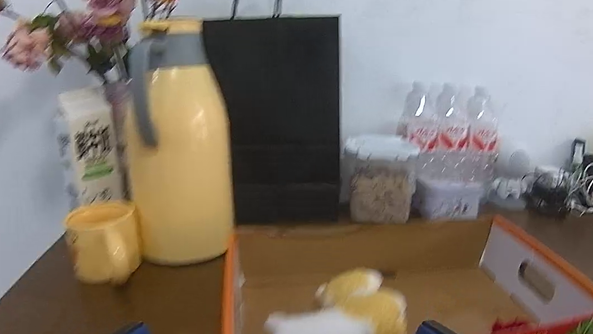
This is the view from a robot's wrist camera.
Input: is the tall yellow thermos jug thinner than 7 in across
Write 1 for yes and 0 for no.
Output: 1
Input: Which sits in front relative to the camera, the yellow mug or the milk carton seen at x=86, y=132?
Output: the yellow mug
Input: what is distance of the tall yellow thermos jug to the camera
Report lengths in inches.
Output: 19.0 in
